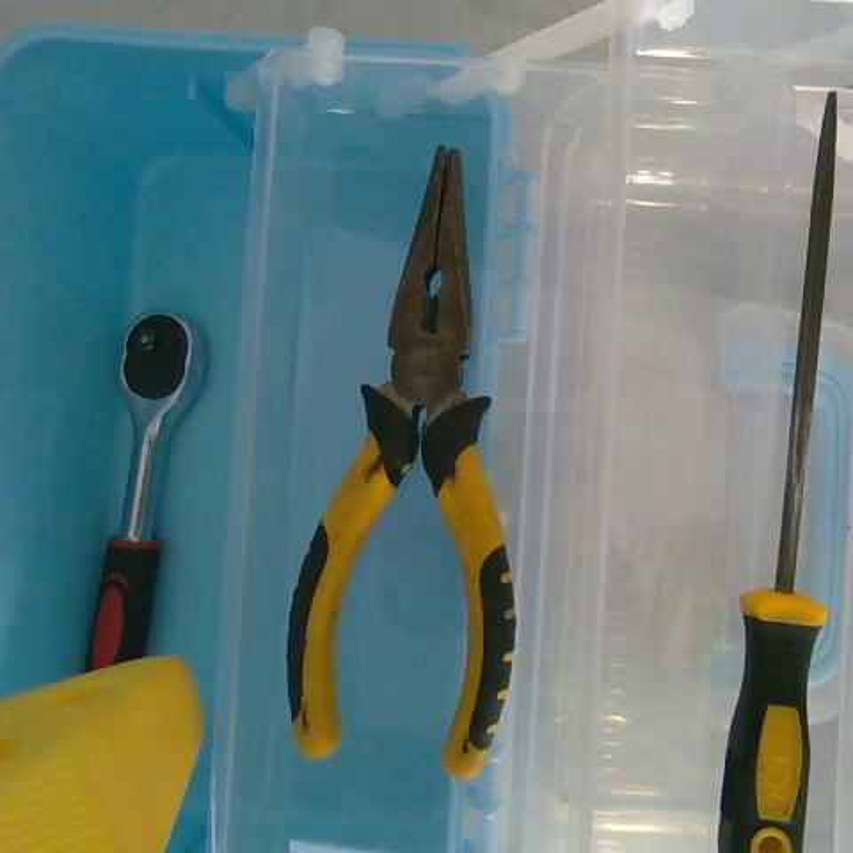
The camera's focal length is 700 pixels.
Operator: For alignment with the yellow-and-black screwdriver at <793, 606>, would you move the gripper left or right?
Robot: right
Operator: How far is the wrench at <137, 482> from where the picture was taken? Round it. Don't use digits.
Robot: twenty-six centimetres
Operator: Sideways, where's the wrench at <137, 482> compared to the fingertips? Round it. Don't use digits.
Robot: left: fifteen centimetres
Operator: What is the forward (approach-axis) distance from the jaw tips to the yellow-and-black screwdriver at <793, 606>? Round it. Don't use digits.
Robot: five centimetres
